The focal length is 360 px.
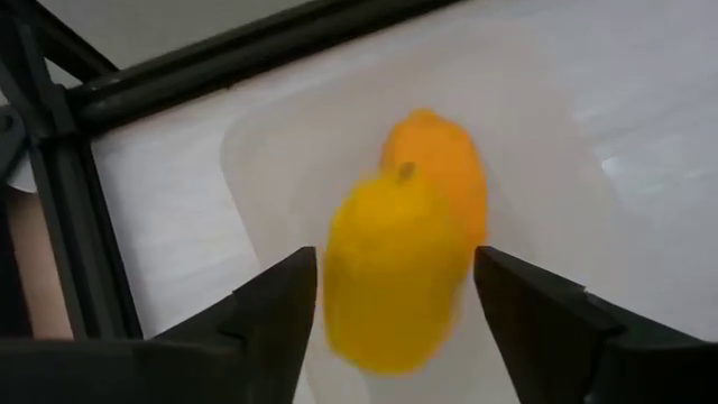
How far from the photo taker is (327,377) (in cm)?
18.3

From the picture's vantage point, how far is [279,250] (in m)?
0.194

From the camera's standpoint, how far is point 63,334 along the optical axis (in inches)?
7.44

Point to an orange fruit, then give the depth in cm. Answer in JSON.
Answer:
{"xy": [442, 168], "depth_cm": 15.0}

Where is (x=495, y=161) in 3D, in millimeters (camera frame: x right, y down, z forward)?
(73, -25, 199)

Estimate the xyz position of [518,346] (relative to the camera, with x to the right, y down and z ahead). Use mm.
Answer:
(36, 32, 83)

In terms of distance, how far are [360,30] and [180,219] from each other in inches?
5.82

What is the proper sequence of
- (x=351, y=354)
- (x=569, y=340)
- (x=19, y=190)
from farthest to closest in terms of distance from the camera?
(x=19, y=190), (x=351, y=354), (x=569, y=340)

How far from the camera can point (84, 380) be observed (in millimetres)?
35

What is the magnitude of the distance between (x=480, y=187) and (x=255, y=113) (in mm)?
131

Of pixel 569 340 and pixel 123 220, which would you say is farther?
pixel 123 220

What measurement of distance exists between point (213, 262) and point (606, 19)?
26.4 cm

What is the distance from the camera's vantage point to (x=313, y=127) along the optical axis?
8.08 inches

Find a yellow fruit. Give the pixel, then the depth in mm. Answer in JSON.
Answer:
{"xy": [392, 275], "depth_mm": 117}

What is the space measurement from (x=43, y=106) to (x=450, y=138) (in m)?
0.202

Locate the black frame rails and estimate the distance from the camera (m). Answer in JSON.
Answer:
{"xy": [224, 62], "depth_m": 0.200}

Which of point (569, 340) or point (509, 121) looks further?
point (509, 121)

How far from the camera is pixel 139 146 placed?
8.12 inches

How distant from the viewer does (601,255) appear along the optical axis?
0.189 m

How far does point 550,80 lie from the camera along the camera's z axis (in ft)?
0.676
